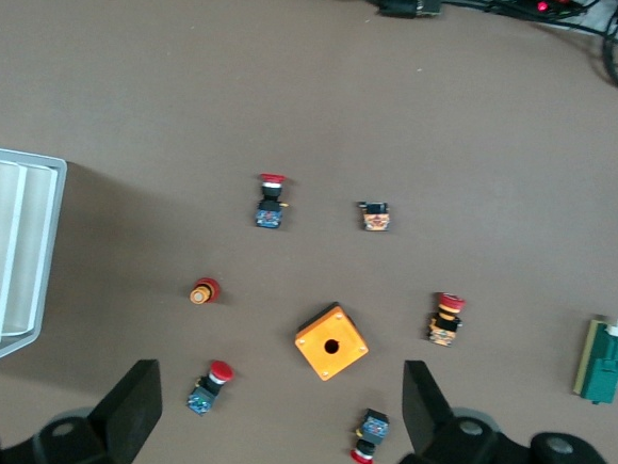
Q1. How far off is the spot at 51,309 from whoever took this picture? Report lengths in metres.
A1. 0.651 m

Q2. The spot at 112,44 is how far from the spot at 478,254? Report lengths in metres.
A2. 0.640 m

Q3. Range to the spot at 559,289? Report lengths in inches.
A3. 25.0 in

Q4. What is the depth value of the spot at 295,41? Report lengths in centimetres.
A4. 61.4 cm

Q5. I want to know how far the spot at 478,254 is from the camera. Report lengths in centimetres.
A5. 63.3 cm

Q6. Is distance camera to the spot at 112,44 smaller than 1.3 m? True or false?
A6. true

